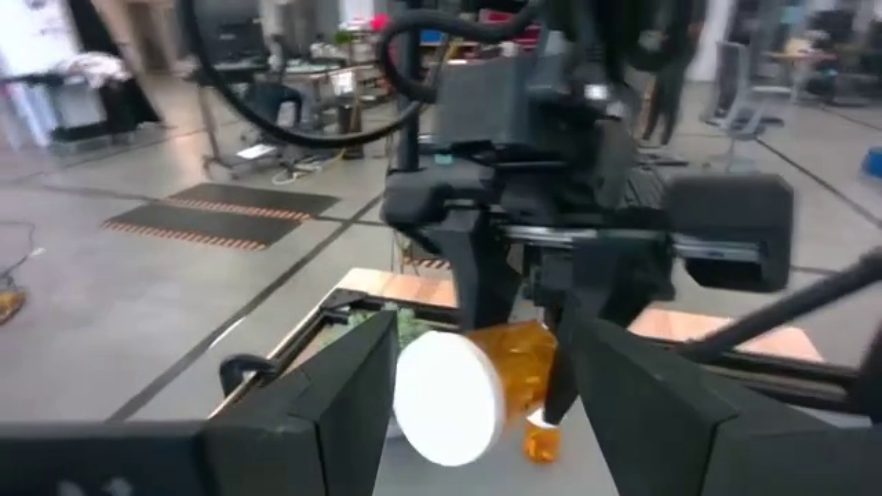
Gripper direction (vertical, image) to get closer to the white cap at pixel (448, 404): down.
The yellowish bottle at pixel (473, 376) is offset from the white cap at pixel (448, 404), in the camera's directions, by 0.008 m right, 0.011 m up and 0.005 m back.
